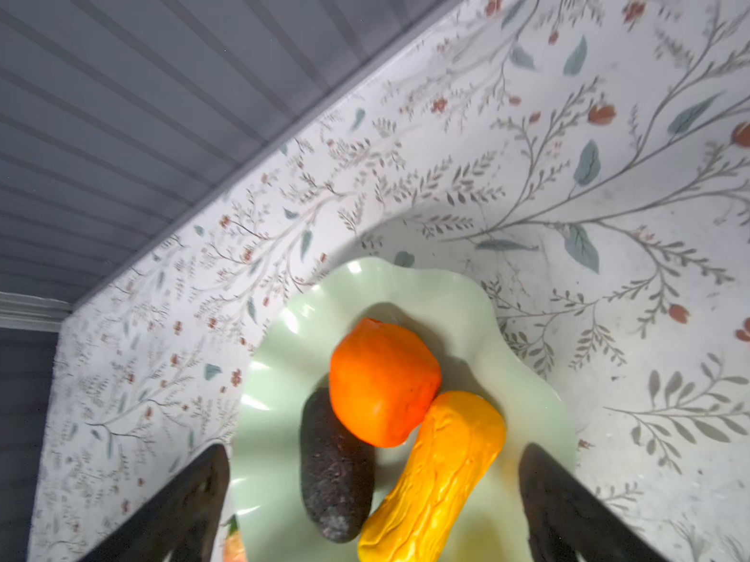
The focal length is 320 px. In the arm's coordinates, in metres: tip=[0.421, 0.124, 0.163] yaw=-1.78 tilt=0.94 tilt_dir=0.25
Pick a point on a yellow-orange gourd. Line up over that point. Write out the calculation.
Yellow-orange gourd: at (463, 430)
Going straight down, the gripper lands at: (466, 432)
Gap right in the image ≈ -0.001 m
Gap up in the image ≈ 0.001 m
Image right, in the arm's axes = (cos(yaw), sin(yaw)) = (cos(-1.78), sin(-1.78)) = (-0.208, -0.978)
Image up, in the arm's axes = (-sin(yaw), cos(yaw)) = (0.978, -0.208)
Move = gap right × image right + gap up × image up = -0.001 × (-0.208, -0.978) + 0.001 × (0.978, -0.208) = (0.001, 0.001) m
New position = tip + move = (0.421, 0.124) + (0.001, 0.001) = (0.422, 0.125) m
Length of the move = √(0.001² + 0.001²) = 0.001 m
Lined up before the move (within 0.02 m)? 0.001 < 0.02, so yes
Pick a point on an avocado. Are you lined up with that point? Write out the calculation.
Avocado: at (339, 458)
Going straight down, the gripper lands at: (466, 432)
Gap right in the image ≈ -0.088 m
Gap up in the image ≈ -0.018 m
Image right, in the arm's axes = (cos(yaw), sin(yaw)) = (cos(-1.78), sin(-1.78)) = (-0.208, -0.978)
Image up, in the arm's axes = (-sin(yaw), cos(yaw)) = (0.978, -0.208)
Move = gap right × image right + gap up × image up = -0.088 × (-0.208, -0.978) + (-0.018) × (0.978, -0.208) = (0.001, 0.090) m
New position = tip + move = (0.421, 0.124) + (0.001, 0.090) = (0.422, 0.214) m
Length of the move = √(0.001² + 0.090²) = 0.090 m
Lined up (within 0.02 m)? 0.090 ≥ 0.02, so no
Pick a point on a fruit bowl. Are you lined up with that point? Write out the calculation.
Fruit bowl: at (437, 303)
Going straight down, the gripper lands at: (466, 432)
Gap right in the image ≈ -0.011 m
Gap up in the image ≈ 0.069 m
Image right, in the arm's axes = (cos(yaw), sin(yaw)) = (cos(-1.78), sin(-1.78)) = (-0.208, -0.978)
Image up, in the arm's axes = (-sin(yaw), cos(yaw)) = (0.978, -0.208)
Move = gap right × image right + gap up × image up = -0.011 × (-0.208, -0.978) + 0.069 × (0.978, -0.208) = (0.070, -0.004) m
New position = tip + move = (0.421, 0.124) + (0.070, -0.004) = (0.491, 0.120) m
Length of the move = √(0.070² + (-0.004)²) = 0.070 m
Lined up (within 0.02 m)? 0.070 ≥ 0.02, so no
